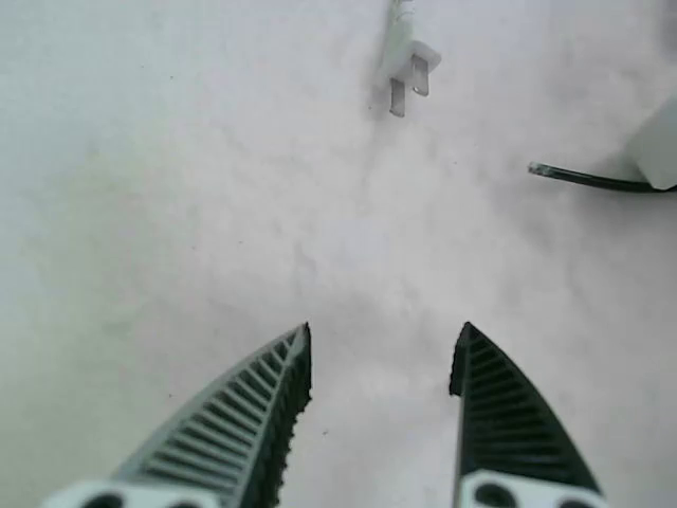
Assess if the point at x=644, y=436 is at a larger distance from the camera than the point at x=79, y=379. no
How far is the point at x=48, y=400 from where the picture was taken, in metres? 0.178
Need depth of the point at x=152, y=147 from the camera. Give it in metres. 0.185
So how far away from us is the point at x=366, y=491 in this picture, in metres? 0.154
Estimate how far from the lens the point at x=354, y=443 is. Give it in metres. 0.157
